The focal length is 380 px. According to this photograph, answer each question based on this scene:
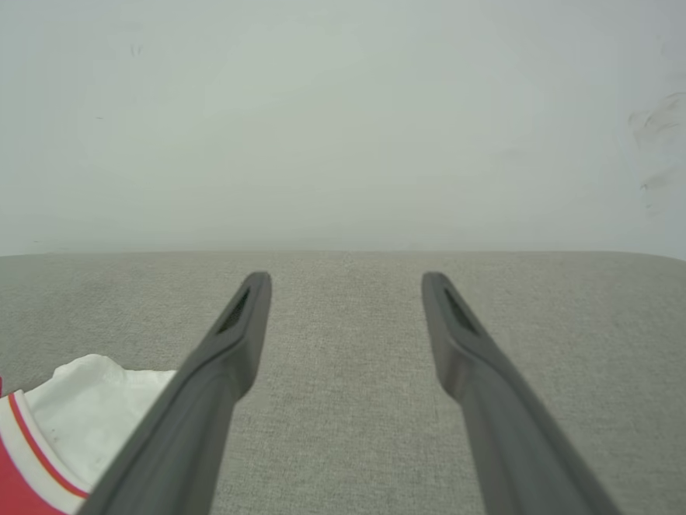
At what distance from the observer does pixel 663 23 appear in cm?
46.2

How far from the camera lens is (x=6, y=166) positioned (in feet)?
2.256

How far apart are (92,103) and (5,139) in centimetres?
21.3

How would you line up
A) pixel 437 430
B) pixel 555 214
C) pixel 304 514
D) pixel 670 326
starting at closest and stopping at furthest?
pixel 304 514, pixel 437 430, pixel 670 326, pixel 555 214

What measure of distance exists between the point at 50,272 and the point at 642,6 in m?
0.844

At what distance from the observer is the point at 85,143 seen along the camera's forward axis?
64.4cm

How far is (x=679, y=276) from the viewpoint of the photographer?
39.7cm

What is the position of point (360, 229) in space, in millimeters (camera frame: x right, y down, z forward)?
(30, -49, 660)

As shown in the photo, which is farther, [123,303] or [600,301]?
[123,303]

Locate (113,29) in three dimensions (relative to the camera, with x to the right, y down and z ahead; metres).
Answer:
(-0.340, -0.338, 0.548)

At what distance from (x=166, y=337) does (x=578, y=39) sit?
0.607m

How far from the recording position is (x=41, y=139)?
652 millimetres

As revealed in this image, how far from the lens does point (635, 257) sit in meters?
0.449

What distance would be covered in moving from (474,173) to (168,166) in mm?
506

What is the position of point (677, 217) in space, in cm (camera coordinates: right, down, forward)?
(52.6, -6.3, 58.0)

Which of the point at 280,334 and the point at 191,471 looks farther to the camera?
the point at 280,334

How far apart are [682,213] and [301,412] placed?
2.174 feet

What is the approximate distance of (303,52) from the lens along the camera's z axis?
0.533 m

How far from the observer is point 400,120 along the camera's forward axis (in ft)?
1.844

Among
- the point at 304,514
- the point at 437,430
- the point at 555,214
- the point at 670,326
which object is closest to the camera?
the point at 304,514

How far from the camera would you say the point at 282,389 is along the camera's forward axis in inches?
11.28

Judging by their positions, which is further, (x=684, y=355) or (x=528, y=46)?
(x=528, y=46)

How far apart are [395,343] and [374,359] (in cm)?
2.6
